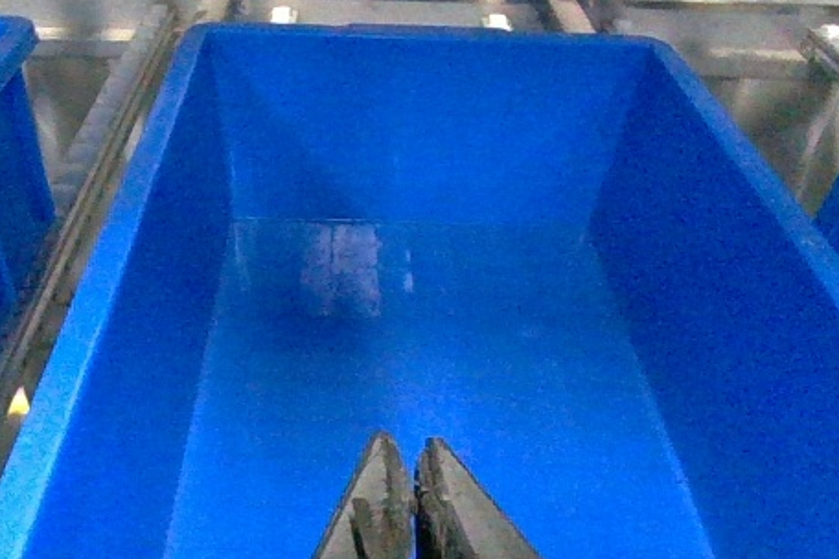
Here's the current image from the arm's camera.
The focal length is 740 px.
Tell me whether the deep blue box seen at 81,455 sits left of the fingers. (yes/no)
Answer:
yes
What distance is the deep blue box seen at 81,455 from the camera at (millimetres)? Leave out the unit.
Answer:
296
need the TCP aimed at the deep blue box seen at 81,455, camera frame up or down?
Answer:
down
